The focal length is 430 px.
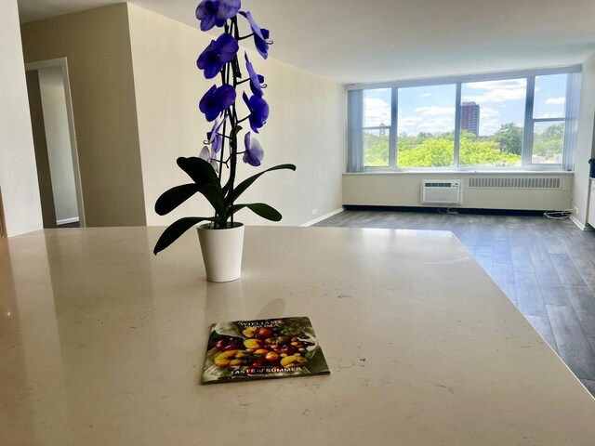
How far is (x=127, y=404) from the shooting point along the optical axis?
526 mm

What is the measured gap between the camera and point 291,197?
6219mm

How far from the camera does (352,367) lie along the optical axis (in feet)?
1.97

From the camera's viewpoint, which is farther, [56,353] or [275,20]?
[275,20]

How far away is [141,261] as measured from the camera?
3.98 feet

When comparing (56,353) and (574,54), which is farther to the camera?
(574,54)

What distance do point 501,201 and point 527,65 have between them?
220 cm

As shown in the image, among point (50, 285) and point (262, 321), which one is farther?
point (50, 285)

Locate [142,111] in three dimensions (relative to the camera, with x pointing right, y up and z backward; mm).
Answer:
(-1325, 959, -3670)

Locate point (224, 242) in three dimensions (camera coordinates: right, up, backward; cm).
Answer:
(-17, -5, -98)

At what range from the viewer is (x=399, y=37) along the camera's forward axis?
15.4ft

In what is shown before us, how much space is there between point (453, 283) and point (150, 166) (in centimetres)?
331

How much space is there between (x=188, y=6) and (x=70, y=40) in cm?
114

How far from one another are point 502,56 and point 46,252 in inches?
246

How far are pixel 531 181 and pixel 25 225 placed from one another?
7.37 metres

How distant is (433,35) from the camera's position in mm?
4652

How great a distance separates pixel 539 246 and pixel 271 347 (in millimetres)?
5259

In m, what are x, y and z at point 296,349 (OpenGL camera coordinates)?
(0.00, -0.19, -0.65)

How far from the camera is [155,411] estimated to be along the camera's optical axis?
510 mm

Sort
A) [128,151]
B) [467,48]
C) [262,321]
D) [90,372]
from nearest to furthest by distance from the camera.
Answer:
[90,372], [262,321], [128,151], [467,48]

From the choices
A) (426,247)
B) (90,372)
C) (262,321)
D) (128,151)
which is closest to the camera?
(90,372)

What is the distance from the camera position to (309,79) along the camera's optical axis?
667 centimetres

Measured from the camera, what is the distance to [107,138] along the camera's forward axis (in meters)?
3.76
